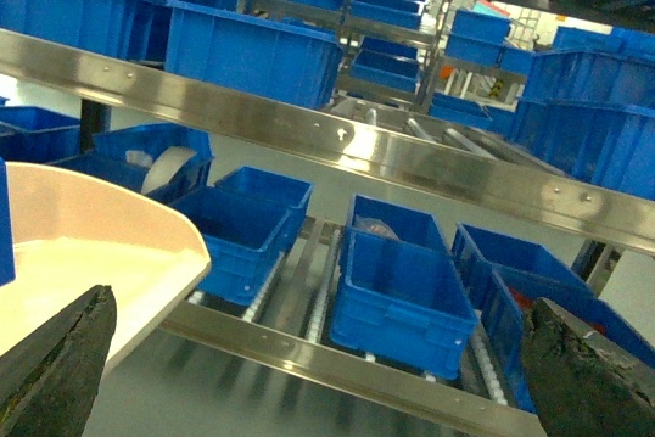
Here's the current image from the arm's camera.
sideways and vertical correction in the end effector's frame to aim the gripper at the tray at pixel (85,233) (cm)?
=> left 14.9 centimeters, down 14.3 centimeters
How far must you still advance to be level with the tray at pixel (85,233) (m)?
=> approximately 0.207 meters
